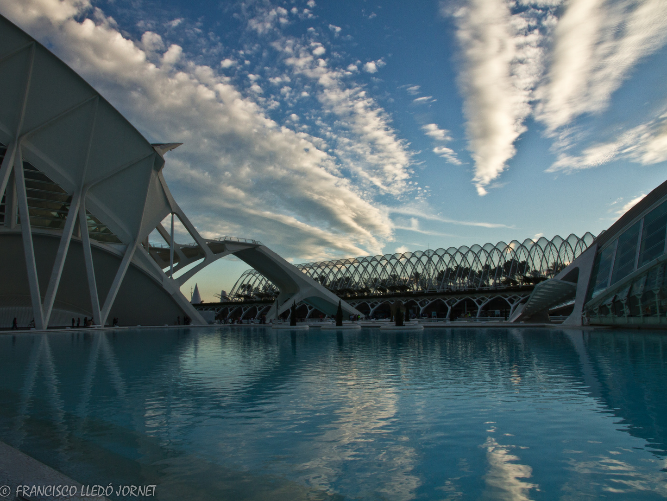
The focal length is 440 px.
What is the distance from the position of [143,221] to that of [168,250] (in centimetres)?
953

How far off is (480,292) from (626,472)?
5674 centimetres

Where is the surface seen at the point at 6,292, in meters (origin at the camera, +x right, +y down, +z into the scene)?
(-24.23, 3.07, 32.81)

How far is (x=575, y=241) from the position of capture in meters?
63.5

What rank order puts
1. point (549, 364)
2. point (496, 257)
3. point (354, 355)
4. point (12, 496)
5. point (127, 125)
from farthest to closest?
point (496, 257)
point (127, 125)
point (354, 355)
point (549, 364)
point (12, 496)

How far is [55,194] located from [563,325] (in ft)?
114

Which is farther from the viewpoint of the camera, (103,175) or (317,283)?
(317,283)

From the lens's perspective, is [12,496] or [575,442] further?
[575,442]

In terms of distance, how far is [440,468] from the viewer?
11.5ft

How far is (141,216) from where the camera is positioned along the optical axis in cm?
3343

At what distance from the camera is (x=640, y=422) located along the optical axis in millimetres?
4640

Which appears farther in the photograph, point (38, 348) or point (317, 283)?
point (317, 283)

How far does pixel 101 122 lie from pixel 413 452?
30.0 metres

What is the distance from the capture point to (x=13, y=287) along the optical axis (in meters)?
32.8

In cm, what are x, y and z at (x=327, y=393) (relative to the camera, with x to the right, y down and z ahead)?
(-8, 215, 655)

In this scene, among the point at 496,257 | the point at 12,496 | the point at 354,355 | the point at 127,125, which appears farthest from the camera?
the point at 496,257

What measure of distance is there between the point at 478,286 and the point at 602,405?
64.3m

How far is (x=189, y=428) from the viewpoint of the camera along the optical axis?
15.6ft

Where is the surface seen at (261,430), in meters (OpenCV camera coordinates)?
(-0.76, 1.91, 4.63)

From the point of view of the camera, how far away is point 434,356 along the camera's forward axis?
38.6 ft

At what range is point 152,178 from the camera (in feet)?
109

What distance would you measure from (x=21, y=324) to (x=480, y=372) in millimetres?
37643

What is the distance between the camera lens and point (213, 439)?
172 inches
